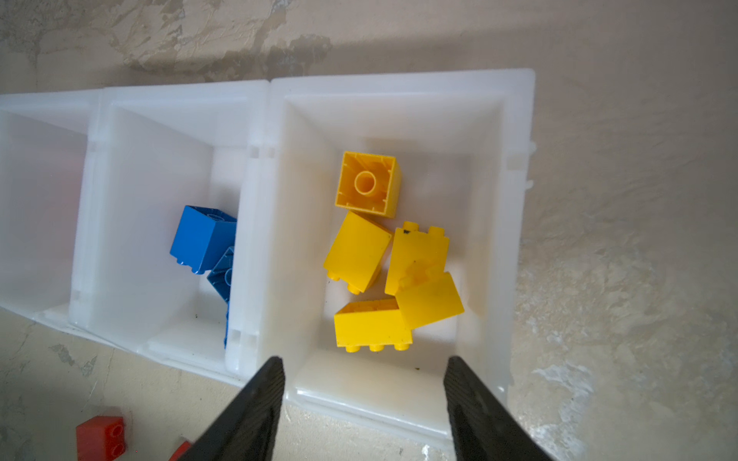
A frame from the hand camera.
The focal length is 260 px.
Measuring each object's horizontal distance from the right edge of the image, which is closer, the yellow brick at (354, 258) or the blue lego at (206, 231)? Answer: The yellow brick
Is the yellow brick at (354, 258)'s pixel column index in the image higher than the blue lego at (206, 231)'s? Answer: Yes
